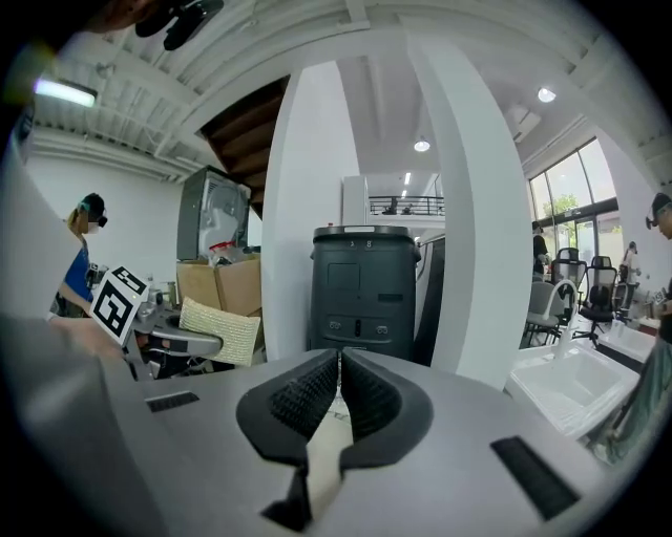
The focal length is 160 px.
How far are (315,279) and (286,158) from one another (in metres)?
0.73

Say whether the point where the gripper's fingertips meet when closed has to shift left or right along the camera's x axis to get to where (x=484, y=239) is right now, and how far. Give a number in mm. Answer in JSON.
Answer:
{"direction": "right", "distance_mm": 399}

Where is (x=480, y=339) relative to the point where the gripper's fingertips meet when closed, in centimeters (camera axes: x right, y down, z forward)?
(40.9, 14.5, 23.3)

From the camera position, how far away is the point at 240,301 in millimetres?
704

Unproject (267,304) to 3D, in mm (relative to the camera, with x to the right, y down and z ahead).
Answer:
(-391, 193, 821)

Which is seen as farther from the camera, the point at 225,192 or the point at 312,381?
the point at 225,192

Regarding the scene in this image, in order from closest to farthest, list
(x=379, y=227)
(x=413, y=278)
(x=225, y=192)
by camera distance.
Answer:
(x=379, y=227) → (x=413, y=278) → (x=225, y=192)

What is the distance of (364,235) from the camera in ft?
2.36

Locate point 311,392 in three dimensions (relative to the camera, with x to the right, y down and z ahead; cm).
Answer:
(-1.5, 7.0, 7.6)

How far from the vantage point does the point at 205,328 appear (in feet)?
0.65

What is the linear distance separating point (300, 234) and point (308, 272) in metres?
0.28

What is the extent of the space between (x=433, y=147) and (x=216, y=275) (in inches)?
210.90

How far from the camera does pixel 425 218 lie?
5.07 m

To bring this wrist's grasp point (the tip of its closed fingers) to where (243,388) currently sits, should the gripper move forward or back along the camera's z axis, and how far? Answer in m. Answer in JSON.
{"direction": "back", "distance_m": 0.054}

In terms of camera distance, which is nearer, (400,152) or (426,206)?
(400,152)

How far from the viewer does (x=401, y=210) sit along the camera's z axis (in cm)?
545.4

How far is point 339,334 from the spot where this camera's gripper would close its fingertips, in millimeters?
733

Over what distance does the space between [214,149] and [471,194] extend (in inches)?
110.58

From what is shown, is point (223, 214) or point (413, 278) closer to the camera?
point (413, 278)

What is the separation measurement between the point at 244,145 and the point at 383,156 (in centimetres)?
398.1

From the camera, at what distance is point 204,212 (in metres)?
1.14

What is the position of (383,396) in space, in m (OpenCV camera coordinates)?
(0.022, 0.062, 0.064)

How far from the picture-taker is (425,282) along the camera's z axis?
105.1 cm

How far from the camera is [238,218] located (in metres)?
1.51

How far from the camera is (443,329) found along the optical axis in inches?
21.03

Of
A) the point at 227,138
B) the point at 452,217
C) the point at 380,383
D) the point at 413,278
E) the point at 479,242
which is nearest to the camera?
the point at 380,383

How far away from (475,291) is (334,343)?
0.68 metres
